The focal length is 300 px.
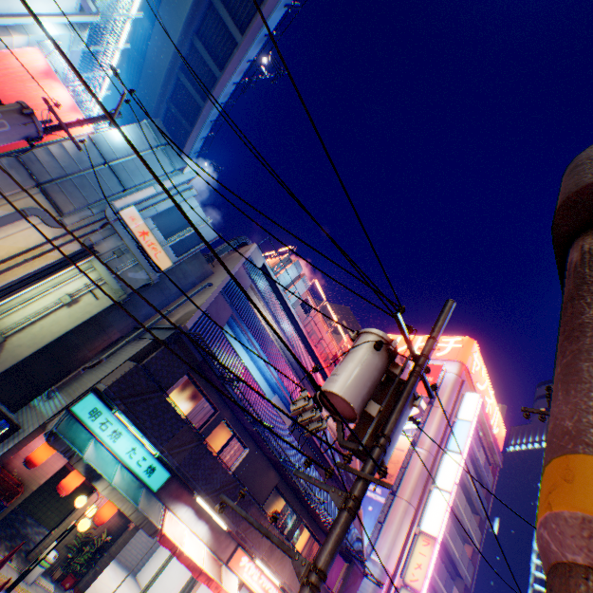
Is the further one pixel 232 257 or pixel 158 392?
pixel 232 257

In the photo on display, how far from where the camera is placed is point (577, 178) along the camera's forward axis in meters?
3.35

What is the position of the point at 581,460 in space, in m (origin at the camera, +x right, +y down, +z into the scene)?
(1.48, 0.85, 1.58)

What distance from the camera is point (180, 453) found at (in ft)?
35.1

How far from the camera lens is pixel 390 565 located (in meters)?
20.3

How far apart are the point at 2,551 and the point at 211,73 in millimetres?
30489

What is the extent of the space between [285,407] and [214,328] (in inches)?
308

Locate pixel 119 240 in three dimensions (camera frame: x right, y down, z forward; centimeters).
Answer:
(-733, -230, 1250)

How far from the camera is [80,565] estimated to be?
9504mm

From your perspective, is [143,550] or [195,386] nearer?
[195,386]

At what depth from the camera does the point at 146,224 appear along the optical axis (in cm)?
1299

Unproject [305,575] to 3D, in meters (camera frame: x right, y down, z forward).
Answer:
(0.11, 3.44, 3.71)

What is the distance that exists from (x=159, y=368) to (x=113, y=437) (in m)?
2.71

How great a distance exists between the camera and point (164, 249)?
541 inches

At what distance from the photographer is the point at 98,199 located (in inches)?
461

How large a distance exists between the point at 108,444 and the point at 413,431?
79.4ft

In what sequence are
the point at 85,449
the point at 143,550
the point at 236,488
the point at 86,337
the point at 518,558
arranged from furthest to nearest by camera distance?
the point at 518,558 > the point at 143,550 > the point at 86,337 > the point at 236,488 > the point at 85,449

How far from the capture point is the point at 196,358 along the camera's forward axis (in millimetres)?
11475

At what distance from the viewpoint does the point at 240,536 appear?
474 inches

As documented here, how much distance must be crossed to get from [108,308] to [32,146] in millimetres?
7875

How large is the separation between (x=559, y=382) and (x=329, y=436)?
2006 cm

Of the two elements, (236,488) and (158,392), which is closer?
(158,392)

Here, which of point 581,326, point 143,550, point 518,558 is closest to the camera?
point 581,326
